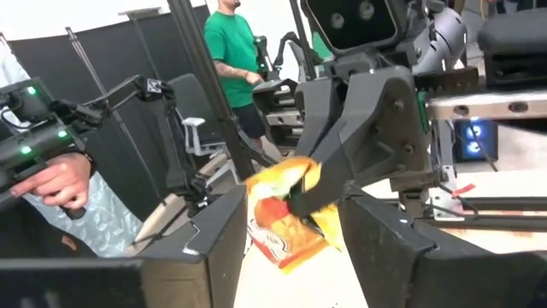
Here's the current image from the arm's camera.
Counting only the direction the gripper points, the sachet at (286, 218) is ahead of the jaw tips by 0.8cm.
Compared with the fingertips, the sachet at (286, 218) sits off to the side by 0.4cm to the left.
